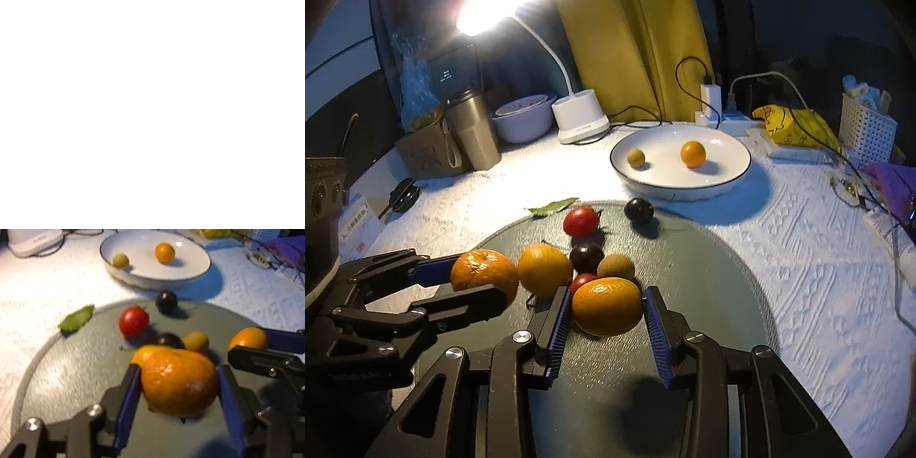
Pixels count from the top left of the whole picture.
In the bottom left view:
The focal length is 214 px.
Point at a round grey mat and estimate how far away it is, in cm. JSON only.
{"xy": [58, 378], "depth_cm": 16.3}
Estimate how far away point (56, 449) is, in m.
0.07
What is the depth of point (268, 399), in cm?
19.2
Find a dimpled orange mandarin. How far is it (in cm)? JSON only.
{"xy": [178, 384], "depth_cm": 10.0}
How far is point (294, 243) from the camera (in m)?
0.51
